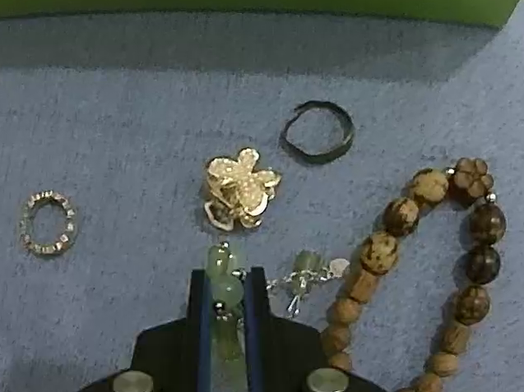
Can I get the width of the gold flower charm, in inches? Digits only. 0.8
Estimate depth: the gold flower charm. (Unit: inches) Digits only. 5.6
